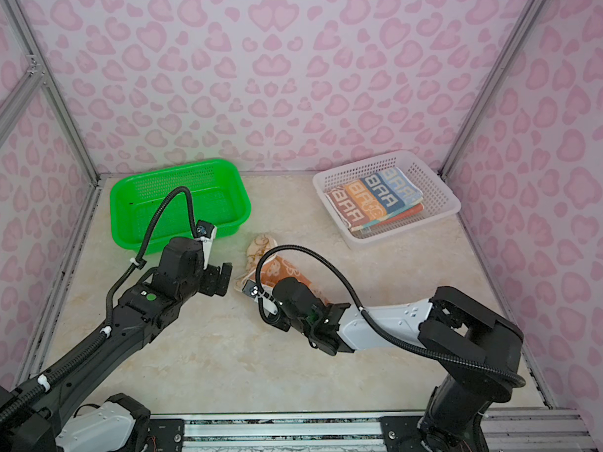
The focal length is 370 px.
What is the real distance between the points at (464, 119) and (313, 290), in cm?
69.9
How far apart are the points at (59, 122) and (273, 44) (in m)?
0.645
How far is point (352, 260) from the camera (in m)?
1.020
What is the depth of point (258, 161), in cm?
123.3
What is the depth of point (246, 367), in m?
0.842
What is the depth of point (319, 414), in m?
0.783
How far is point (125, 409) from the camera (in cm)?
64.9
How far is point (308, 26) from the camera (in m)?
0.911
